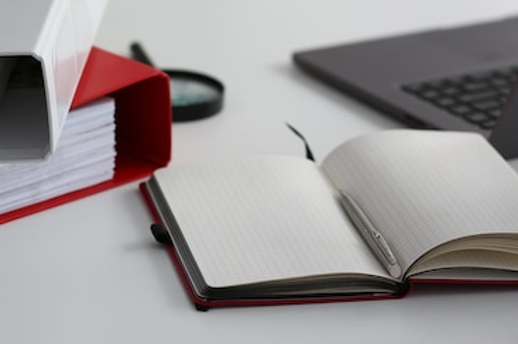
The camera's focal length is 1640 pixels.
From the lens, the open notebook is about 1.093m away.
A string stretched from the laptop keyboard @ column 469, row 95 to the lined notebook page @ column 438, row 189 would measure 0.250m.
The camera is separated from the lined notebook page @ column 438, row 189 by 1.100m.
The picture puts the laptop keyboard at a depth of 1.335m.
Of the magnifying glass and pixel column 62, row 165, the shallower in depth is pixel column 62, row 165.
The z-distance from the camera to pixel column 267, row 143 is 1.266m.
